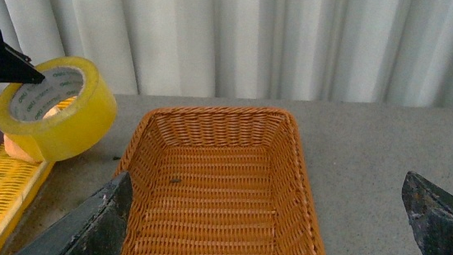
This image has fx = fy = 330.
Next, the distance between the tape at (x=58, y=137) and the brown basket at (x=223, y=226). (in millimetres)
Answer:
218mm.
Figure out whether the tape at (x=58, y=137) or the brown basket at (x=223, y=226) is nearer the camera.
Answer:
The tape.
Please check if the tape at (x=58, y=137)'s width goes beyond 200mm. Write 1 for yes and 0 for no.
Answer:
0
